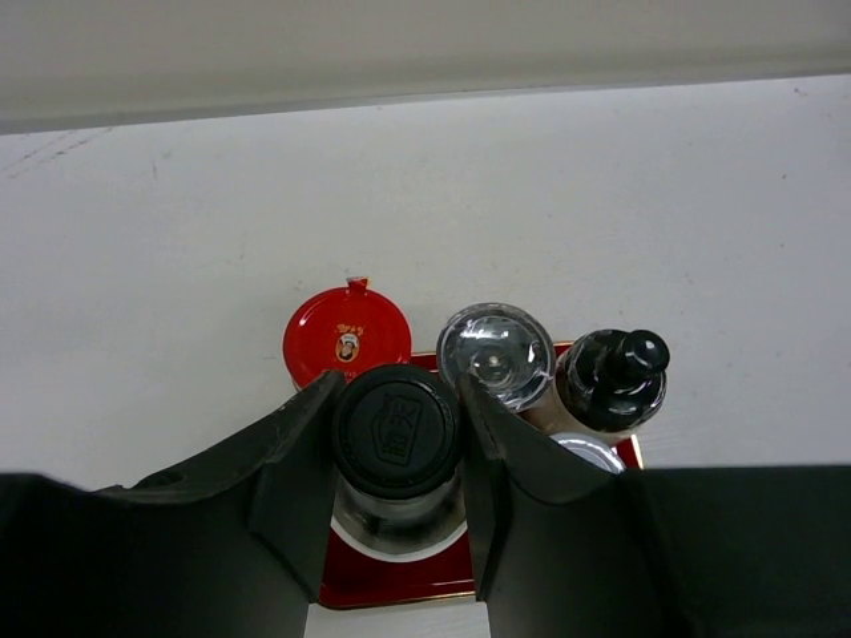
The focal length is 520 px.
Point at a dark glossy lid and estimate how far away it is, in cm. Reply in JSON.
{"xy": [396, 415], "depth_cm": 11.8}
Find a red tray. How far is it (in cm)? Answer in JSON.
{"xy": [355, 578], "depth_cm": 33.6}
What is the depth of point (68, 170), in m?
0.48
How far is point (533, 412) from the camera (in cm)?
31.8
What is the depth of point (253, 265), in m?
0.44
